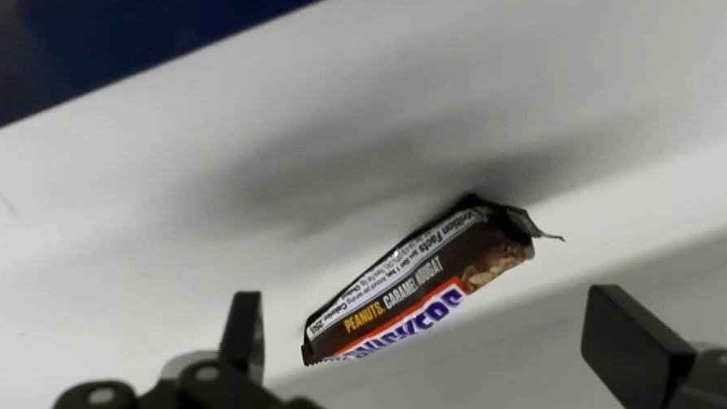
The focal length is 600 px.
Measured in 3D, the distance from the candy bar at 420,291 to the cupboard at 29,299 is 14 cm.
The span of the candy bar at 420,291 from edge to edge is 3 cm.
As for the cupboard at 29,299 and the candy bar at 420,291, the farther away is the candy bar.
